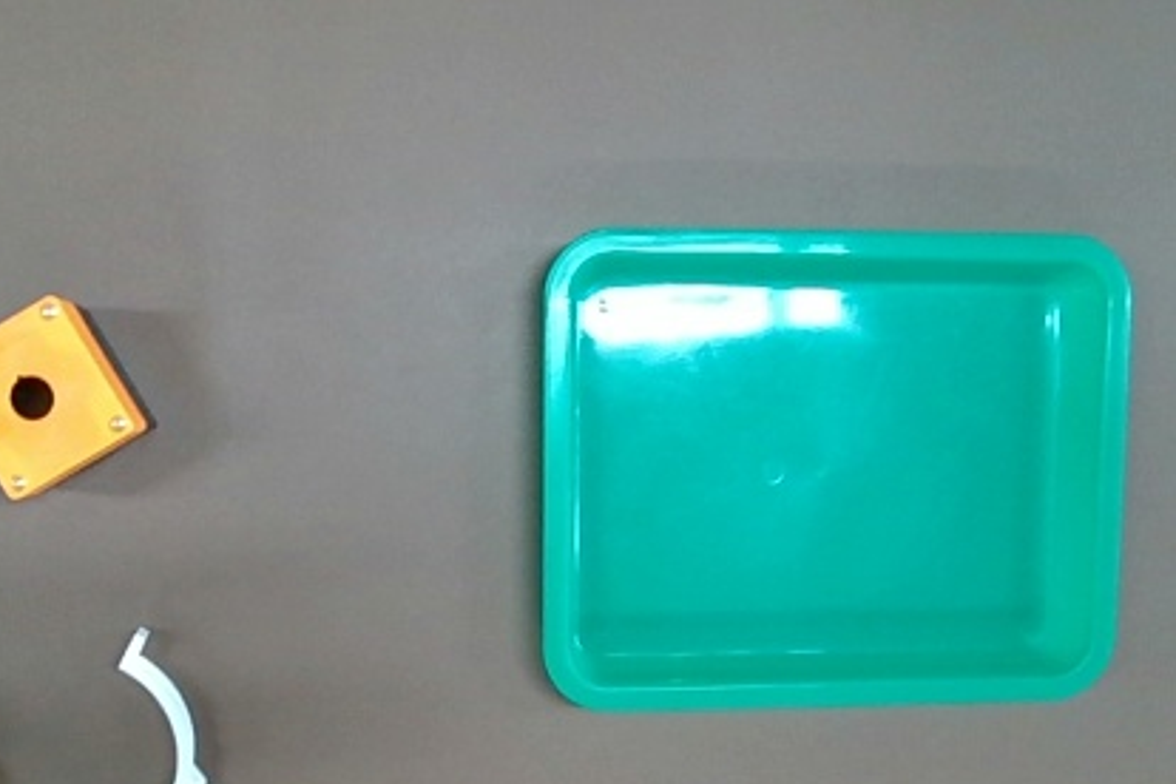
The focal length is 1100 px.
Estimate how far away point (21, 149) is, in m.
0.590
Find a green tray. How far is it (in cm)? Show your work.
Pixel: (836, 447)
Edges: (547, 469), (1121, 474)
Size in the image = √((1121 − 547)² + (474 − 469)²) = 574 px
Real size ≈ 32.9 cm
Depth = focal length × real size ÷ size in the image = 1100 × 32.9 ÷ 574 = 63.0 cm
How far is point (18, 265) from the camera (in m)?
0.595
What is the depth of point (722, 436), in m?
0.630
